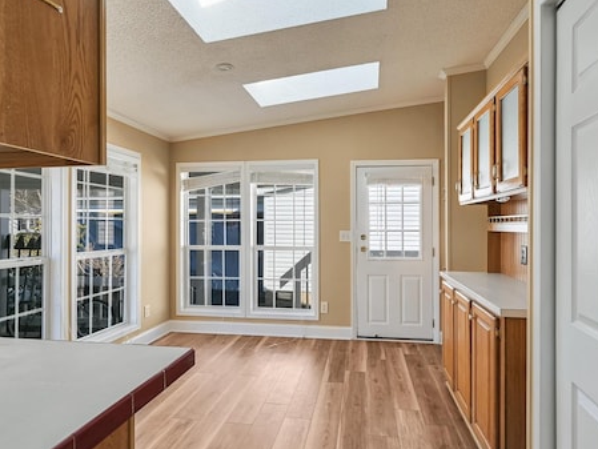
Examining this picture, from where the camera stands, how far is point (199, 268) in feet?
16.0

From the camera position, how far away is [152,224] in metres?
4.47

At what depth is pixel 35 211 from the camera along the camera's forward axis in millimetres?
3046

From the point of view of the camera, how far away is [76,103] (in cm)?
98

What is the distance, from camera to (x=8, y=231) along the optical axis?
2801 millimetres

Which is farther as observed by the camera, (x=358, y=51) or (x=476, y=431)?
(x=358, y=51)

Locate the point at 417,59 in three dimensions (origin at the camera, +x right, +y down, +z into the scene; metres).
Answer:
(1.00, -1.39, 3.21)

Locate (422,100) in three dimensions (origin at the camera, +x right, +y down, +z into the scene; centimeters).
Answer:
(139, -138, 427)

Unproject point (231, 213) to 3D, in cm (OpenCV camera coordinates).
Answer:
(-82, -13, 477)

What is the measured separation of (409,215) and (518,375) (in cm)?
270

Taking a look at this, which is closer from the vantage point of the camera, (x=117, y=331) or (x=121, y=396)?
(x=121, y=396)

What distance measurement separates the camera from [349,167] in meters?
4.45

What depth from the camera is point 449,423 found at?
250 cm

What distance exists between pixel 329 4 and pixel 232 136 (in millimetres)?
2556

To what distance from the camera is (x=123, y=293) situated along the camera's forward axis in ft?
13.5

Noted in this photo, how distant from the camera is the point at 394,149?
4355 mm

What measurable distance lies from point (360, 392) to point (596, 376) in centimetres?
216

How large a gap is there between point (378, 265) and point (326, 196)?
100 centimetres

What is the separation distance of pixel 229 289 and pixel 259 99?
7.48 feet

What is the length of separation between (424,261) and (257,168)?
2218 mm

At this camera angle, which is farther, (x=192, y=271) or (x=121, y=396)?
(x=192, y=271)

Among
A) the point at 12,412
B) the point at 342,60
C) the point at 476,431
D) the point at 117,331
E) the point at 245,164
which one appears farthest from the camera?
the point at 245,164

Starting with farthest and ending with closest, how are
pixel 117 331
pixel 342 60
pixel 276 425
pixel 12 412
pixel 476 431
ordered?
pixel 117 331, pixel 342 60, pixel 276 425, pixel 476 431, pixel 12 412
